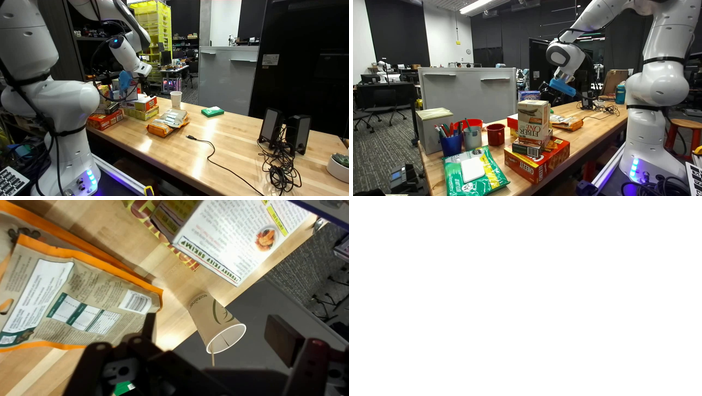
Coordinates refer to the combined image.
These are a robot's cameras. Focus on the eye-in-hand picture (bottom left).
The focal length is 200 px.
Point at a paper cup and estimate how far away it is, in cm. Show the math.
Pixel: (211, 315)
Edges: (187, 305), (233, 344)
Size in pixels = √((233 − 187)² + (344 − 305)²) = 60 px
Actual size ≈ 12.8 cm
Depth = focal length × actual size ÷ size in pixels = 200 × 12.8 ÷ 60 = 42.7 cm
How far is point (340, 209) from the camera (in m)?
0.12
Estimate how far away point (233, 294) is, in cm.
49.9
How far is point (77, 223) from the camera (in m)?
0.24
